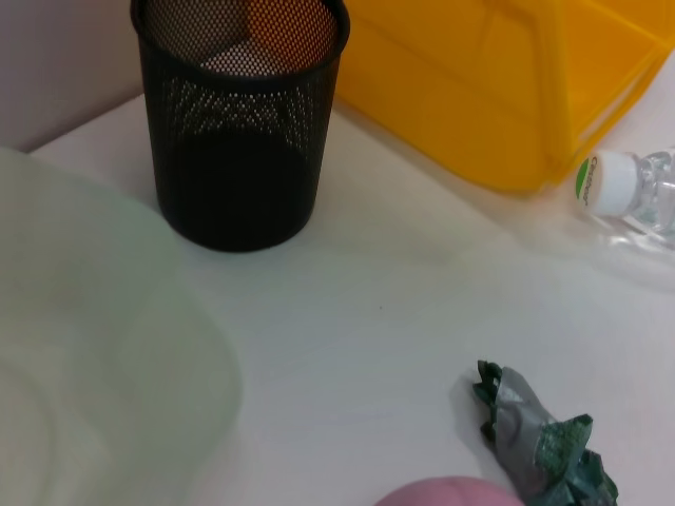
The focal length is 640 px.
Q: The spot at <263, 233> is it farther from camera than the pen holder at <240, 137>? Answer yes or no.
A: yes
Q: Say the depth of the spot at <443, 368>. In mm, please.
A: 287
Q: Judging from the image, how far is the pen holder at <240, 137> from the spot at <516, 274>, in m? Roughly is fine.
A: 0.16
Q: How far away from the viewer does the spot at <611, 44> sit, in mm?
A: 368
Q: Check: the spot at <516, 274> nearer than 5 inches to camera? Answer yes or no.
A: no
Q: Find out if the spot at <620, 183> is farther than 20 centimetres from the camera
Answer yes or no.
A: yes
